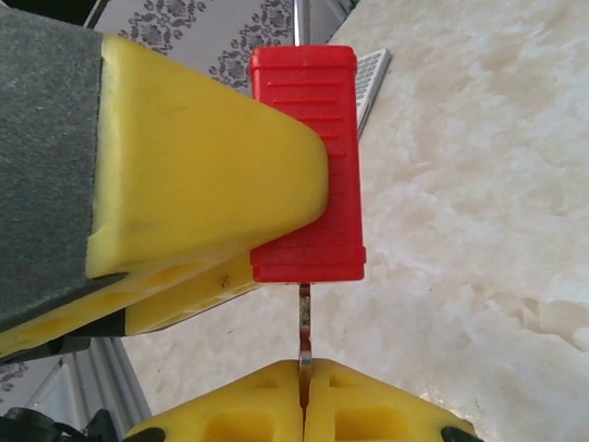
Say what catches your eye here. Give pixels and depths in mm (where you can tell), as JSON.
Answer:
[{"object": "padlock", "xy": [343, 173], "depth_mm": 77}, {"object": "thin metal key", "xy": [303, 326]}]

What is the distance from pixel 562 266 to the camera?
0.274m

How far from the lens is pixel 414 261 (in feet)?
1.153

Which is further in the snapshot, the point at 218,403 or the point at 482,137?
the point at 482,137

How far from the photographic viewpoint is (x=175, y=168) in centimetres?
6.0

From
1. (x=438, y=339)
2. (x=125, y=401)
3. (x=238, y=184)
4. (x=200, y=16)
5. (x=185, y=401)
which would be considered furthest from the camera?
(x=200, y=16)

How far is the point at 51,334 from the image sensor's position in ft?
0.251

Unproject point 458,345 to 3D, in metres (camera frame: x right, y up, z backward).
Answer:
(0.111, -0.084, -0.289)

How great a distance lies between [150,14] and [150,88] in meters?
0.682

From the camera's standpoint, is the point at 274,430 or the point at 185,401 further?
the point at 185,401

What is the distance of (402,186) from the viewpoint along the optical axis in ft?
1.343

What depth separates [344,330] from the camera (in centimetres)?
35.8

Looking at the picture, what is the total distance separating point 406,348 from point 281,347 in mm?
126

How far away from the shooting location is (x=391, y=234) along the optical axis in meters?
0.385

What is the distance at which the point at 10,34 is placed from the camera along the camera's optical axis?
0.202 feet

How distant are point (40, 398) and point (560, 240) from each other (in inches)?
28.70

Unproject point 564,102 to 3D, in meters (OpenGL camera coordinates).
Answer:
(0.219, 0.096, -0.343)

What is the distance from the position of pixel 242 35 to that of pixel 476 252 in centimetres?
57.4
